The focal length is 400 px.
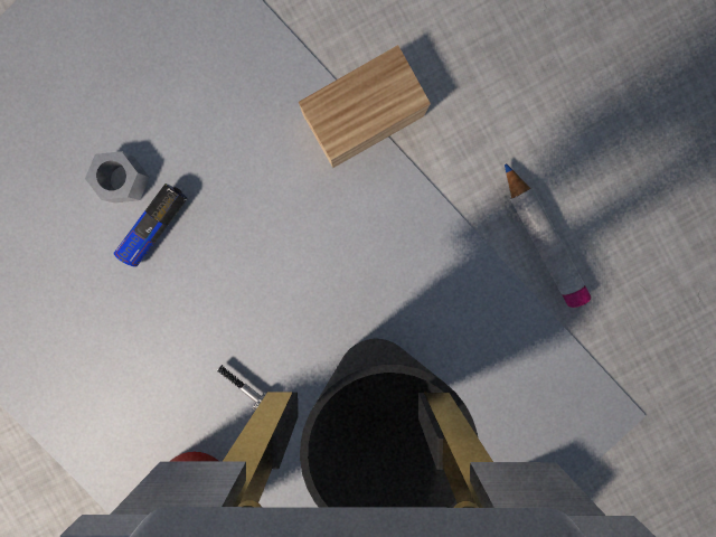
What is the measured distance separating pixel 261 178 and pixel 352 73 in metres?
0.079

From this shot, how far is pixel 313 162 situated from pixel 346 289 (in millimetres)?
78

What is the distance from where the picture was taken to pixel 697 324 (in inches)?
9.71

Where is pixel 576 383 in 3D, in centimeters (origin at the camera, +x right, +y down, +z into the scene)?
(13.4, 7.0, 24.6)

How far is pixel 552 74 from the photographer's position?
0.241m

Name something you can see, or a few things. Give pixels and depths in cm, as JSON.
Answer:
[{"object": "block", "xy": [365, 106], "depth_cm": 21.8}, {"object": "cup", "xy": [375, 433], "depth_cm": 21.9}, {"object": "battery", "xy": [150, 225], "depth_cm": 22.6}, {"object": "bolt", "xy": [242, 386], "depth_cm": 23.7}, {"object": "marker", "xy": [547, 241], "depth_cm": 23.1}, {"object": "nut", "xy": [104, 175], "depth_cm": 23.2}]

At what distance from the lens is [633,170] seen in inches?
9.57

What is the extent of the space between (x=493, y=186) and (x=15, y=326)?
300 mm

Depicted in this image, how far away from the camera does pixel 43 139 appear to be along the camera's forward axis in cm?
23.8

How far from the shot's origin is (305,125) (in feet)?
0.784

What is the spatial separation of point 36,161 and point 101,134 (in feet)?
0.137

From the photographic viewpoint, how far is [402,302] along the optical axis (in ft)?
0.798

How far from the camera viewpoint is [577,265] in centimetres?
24.5

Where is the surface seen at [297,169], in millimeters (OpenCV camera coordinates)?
(-36, -59, 240)

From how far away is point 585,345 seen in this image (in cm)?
24.6
